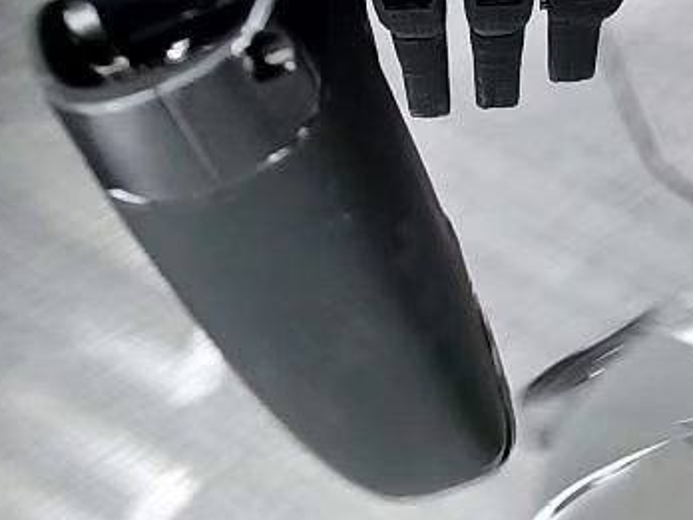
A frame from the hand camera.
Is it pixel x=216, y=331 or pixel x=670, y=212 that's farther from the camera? Pixel x=670, y=212
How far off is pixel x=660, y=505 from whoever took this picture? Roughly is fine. 9 inches
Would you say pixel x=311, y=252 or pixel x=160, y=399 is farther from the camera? Pixel x=160, y=399
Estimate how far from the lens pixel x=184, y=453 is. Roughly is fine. 31 inches
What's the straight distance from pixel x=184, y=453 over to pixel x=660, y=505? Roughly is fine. 25 inches
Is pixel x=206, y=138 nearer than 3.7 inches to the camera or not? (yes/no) Yes
